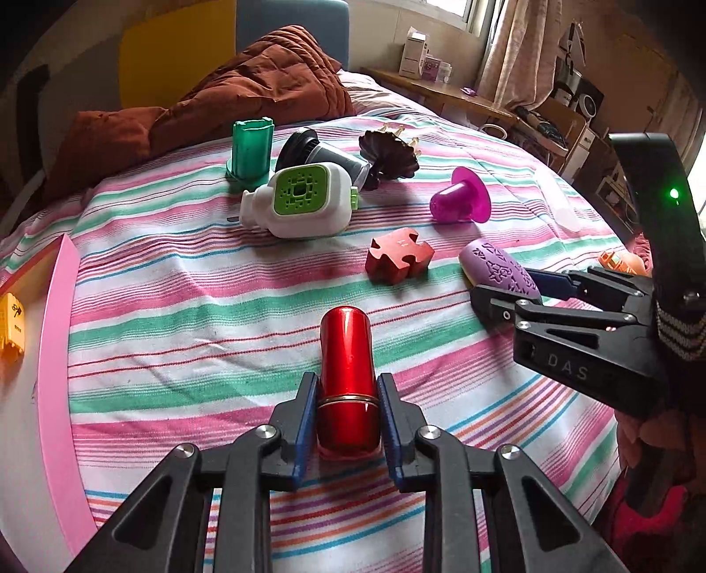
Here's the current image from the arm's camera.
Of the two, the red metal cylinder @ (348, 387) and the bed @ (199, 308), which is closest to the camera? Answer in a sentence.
Checking the red metal cylinder @ (348, 387) against the bed @ (199, 308), the one with less depth is the red metal cylinder.
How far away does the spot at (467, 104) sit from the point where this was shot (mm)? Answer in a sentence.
The spot at (467, 104) sits 681 mm from the camera.
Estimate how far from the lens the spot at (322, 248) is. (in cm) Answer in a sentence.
Along the camera's viewing axis, the spot at (322, 248) is 18.5 cm out.
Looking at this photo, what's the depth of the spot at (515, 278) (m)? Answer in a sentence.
Along the camera's viewing axis, the spot at (515, 278) is 0.155 m out.
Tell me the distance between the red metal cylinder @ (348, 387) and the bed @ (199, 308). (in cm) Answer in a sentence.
The red metal cylinder @ (348, 387) and the bed @ (199, 308) are 9.9 cm apart.
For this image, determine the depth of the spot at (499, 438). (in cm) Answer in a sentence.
The distance between the lens and the spot at (499, 438) is 11.8 cm.
